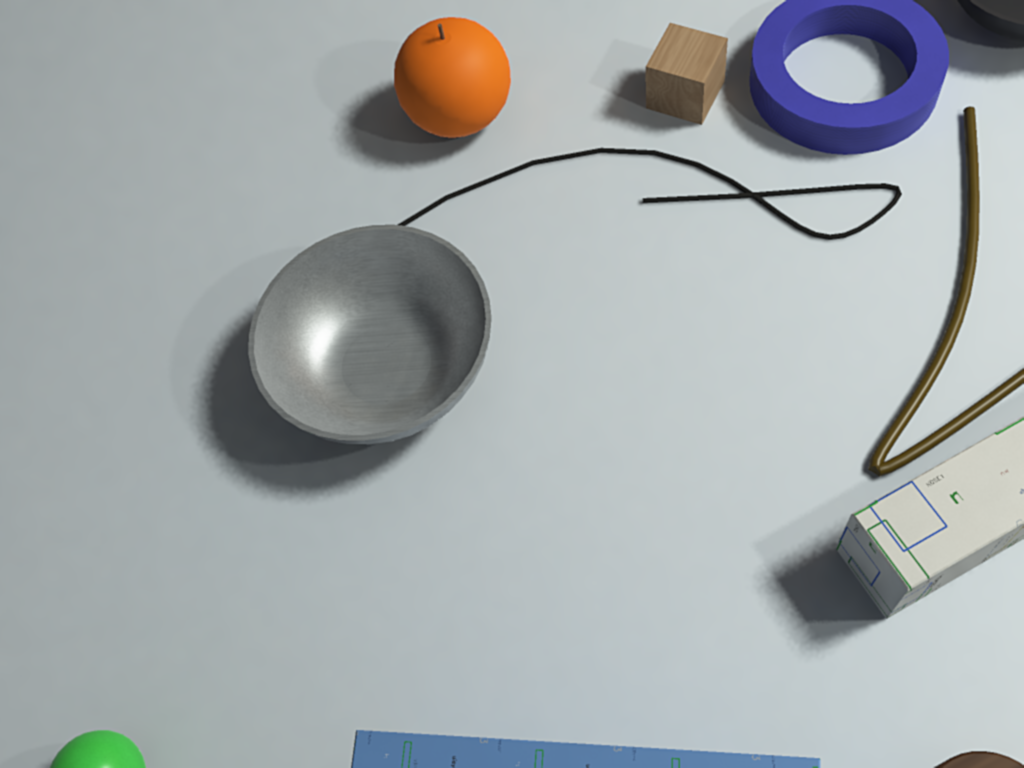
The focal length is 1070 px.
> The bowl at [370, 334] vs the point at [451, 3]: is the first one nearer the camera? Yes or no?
yes
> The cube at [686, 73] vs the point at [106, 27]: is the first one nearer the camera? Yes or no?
yes
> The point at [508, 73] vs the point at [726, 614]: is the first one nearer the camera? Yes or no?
no
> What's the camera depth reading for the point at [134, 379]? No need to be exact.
61cm
